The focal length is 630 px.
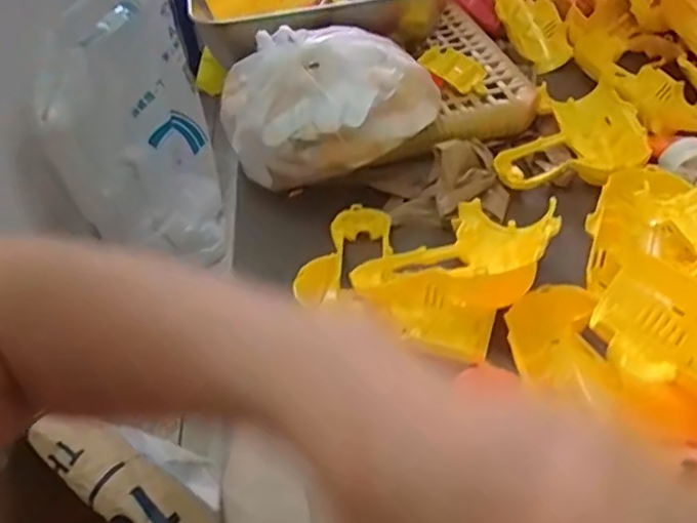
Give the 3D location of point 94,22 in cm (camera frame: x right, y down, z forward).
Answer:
(-46.4, -43.8, 114.5)

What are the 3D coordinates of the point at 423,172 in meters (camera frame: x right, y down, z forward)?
(0.063, -0.074, 0.522)

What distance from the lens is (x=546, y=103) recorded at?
1.839 feet

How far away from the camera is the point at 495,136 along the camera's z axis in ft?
1.76

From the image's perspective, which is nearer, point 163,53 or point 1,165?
point 1,165

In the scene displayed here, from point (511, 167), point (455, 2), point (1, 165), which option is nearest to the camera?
point (511, 167)

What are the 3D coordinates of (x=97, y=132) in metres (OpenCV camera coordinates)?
(-0.482, -0.247, 1.203)

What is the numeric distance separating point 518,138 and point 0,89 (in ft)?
3.55

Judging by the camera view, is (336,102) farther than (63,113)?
No

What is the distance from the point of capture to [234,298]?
209 mm

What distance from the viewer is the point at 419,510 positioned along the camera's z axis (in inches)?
5.40

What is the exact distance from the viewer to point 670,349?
0.34 meters

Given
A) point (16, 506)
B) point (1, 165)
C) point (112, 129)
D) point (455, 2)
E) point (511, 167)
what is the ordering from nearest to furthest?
point (511, 167) → point (16, 506) → point (455, 2) → point (1, 165) → point (112, 129)

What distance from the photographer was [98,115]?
1175 mm

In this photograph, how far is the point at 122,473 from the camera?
0.51 m

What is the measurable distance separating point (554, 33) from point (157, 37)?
0.89 metres

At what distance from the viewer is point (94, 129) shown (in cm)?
119.0

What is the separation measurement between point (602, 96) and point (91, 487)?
1.813 feet

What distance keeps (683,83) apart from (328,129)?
1.151 ft

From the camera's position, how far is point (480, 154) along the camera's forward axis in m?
0.51

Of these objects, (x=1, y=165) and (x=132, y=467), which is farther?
(x=1, y=165)

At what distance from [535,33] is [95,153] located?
91.0 cm

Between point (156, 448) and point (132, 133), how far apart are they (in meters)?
0.72
